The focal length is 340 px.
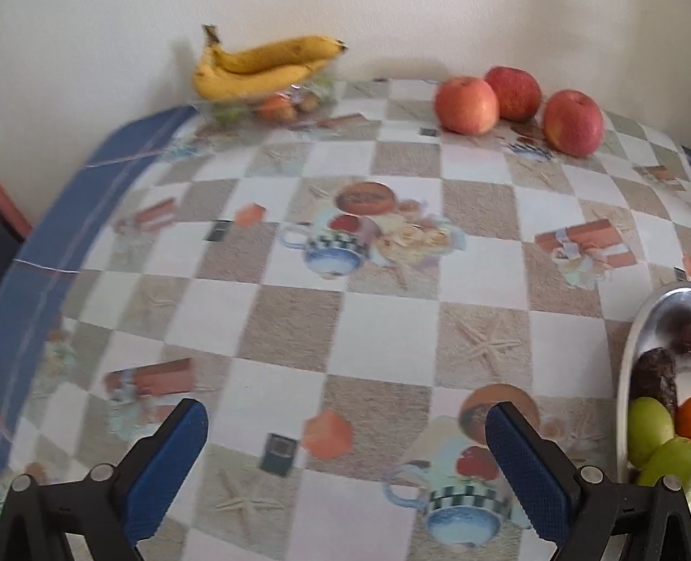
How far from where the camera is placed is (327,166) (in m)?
0.310

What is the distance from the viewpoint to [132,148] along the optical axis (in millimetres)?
449

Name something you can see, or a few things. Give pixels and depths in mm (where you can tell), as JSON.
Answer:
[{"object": "bowl", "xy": [666, 301]}, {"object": "checkered tablecloth", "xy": [284, 312], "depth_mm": 229}]

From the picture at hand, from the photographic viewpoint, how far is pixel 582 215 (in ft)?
0.775

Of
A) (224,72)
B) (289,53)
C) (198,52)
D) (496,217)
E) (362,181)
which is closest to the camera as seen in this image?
(496,217)

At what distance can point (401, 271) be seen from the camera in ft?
0.772

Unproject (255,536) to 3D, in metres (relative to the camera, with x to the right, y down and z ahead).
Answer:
(-0.052, 0.145, 0.145)

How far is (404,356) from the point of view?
0.200 meters

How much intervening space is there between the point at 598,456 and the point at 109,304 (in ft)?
1.327

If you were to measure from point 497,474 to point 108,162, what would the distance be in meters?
0.653

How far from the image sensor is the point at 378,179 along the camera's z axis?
289 millimetres

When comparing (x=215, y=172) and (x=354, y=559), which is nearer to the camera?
(x=354, y=559)

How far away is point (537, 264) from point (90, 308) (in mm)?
398

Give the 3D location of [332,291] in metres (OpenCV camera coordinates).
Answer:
(-0.009, 0.008, 0.233)

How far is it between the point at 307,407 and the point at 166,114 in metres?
0.588

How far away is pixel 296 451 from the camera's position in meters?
0.173

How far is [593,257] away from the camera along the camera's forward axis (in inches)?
8.50

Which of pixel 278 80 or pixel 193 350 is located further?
pixel 278 80
